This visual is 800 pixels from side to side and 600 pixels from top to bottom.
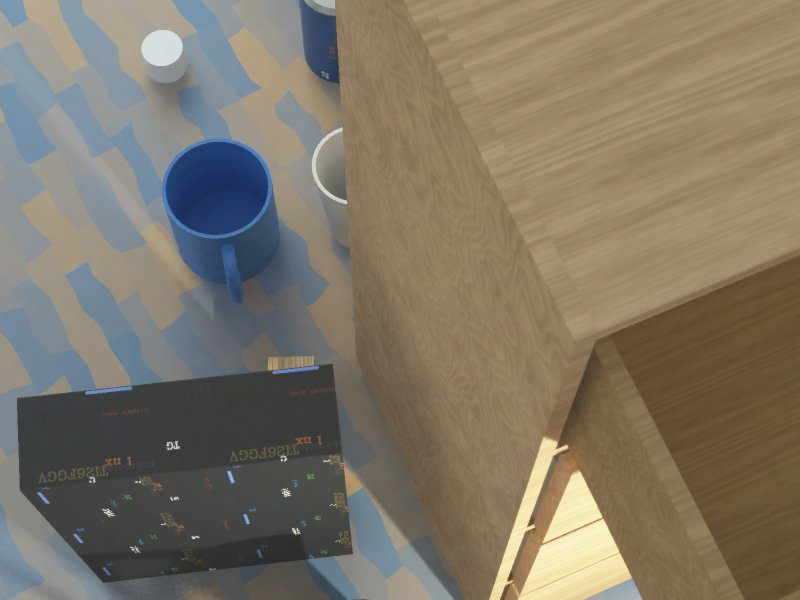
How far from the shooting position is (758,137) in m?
0.616

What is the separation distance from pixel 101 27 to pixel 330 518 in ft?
1.769

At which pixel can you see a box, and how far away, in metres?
(190, 472), 0.956 metres

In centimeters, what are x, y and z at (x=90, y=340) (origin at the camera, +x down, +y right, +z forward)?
(3.3, -25.6, 129.8)

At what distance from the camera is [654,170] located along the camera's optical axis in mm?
611

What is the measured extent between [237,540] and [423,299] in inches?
13.82

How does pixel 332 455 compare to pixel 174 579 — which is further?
pixel 174 579

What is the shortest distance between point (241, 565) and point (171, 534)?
0.448 feet

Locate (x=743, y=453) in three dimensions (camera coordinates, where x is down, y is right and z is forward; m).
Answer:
(0.072, 0.162, 0.739)

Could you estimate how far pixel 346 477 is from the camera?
1258 mm

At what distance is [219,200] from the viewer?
1.340 metres

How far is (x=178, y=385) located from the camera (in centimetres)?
97.3

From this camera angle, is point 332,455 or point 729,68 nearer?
point 729,68

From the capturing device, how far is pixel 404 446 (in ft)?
3.980

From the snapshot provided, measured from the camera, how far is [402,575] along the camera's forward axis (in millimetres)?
1231

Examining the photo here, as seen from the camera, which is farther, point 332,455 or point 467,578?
point 467,578

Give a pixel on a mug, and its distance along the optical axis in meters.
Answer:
(219, 205), 1.338 meters

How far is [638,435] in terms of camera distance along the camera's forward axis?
61.5 centimetres

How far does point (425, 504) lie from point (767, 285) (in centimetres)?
51.4
